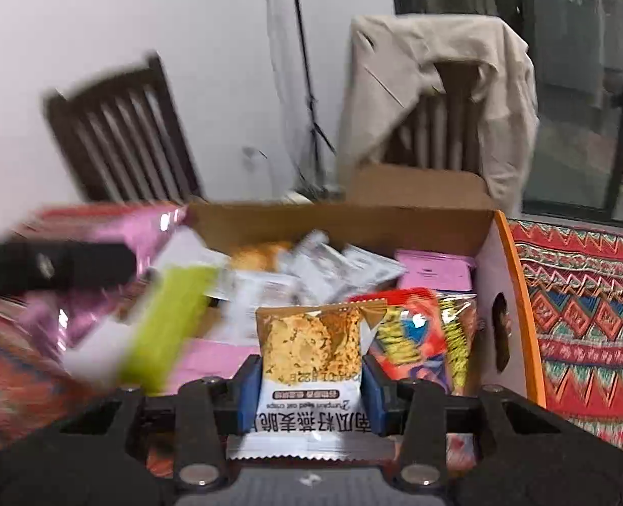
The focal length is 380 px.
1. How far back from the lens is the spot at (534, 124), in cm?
84.1
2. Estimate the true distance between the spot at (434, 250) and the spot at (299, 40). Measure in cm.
141.0
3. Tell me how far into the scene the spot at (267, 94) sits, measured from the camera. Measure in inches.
58.2
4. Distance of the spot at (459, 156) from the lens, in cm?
100.0
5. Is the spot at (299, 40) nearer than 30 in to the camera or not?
No.
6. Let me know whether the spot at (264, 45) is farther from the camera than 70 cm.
Yes.
